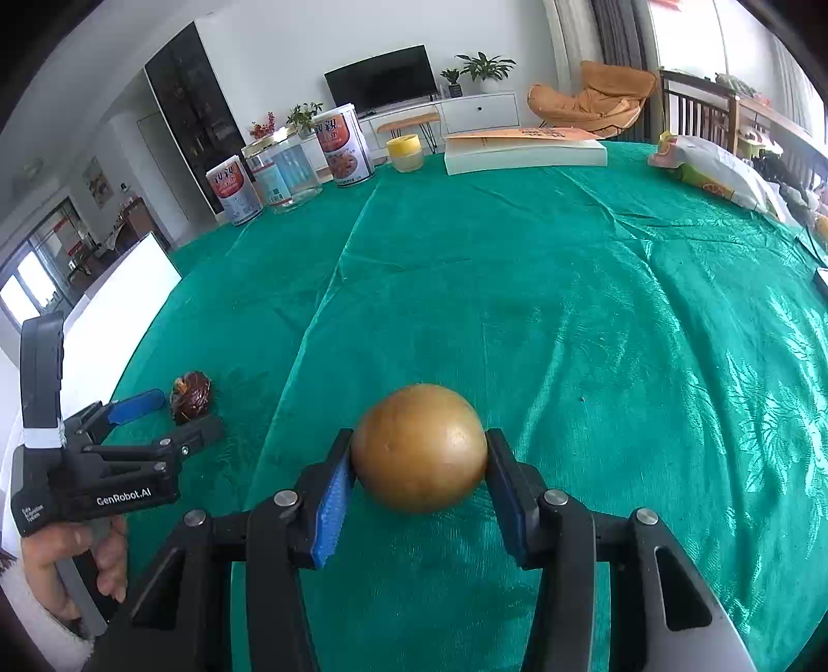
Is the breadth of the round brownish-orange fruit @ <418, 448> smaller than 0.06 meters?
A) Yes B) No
A) Yes
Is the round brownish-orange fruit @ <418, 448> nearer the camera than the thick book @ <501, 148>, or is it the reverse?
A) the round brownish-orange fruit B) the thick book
A) the round brownish-orange fruit
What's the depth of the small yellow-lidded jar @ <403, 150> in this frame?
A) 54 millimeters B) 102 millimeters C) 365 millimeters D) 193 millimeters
C) 365 millimeters
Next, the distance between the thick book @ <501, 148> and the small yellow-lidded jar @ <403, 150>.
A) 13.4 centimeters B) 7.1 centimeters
A) 13.4 centimeters
